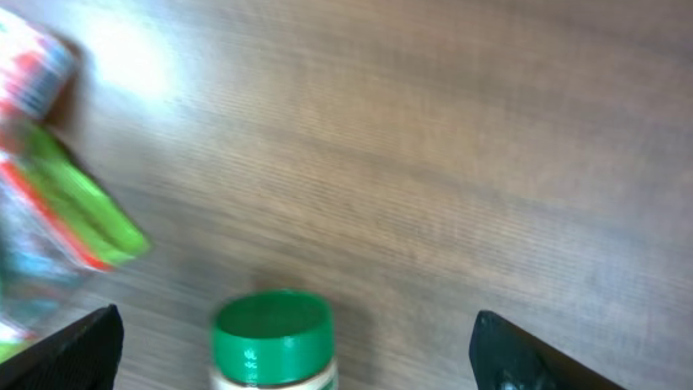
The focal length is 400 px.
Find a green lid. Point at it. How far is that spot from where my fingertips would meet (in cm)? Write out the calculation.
Where the fingertips would meet: at (295, 329), depth ~ 9.5 cm
Green lid: at (273, 341), depth ~ 18.5 cm
Ahead = object depth - fingertip depth = 18.5 - 9.5 = 9.0 cm
Right of the fingertips ~ -1.0 cm
Down from the fingertips ~ 3.9 cm
Distance = sqrt(ahead**2 + right**2 + down**2) = sqrt(9.0**2 + (-1.0)**2 + 3.9**2) = 9.9 cm
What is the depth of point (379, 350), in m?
0.25
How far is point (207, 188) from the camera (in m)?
0.25
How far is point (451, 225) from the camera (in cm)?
23.9
